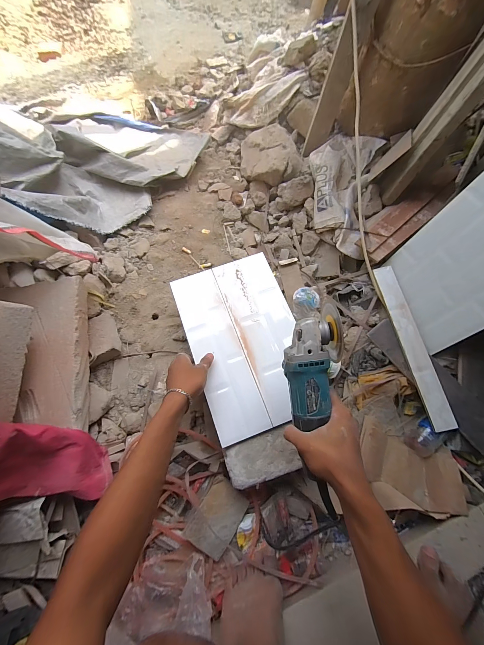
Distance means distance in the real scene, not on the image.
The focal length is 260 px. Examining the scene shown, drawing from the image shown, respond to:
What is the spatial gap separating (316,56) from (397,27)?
329 millimetres

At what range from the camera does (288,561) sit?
52.7 centimetres

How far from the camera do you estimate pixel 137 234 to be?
2.584ft

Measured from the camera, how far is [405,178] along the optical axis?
634 millimetres

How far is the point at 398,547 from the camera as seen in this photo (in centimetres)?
30.9

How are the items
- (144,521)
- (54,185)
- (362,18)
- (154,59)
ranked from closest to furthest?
(144,521), (362,18), (54,185), (154,59)

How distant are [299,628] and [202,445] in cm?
34.4

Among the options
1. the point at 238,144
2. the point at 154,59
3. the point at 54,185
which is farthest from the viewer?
the point at 154,59

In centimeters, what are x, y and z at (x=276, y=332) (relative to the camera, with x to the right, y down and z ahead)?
(7.8, 2.2, 60.0)

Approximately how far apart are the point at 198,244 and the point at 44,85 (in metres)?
1.395

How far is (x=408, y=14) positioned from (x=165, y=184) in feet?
2.216

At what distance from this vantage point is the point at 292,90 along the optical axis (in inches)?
31.54

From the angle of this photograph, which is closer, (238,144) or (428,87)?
(428,87)

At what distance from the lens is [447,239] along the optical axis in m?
0.548

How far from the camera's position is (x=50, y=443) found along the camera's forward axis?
18.36 inches

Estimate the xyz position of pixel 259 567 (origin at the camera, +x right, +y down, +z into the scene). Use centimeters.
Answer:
(3.3, 47.0, 49.9)

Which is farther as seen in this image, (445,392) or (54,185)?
(54,185)

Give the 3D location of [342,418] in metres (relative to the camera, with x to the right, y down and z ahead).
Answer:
(0.146, 0.140, 0.379)

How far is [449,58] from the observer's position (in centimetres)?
51.8

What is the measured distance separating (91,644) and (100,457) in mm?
334

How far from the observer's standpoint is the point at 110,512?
333 mm

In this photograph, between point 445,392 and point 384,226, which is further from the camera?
point 384,226

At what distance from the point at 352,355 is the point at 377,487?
0.283 m
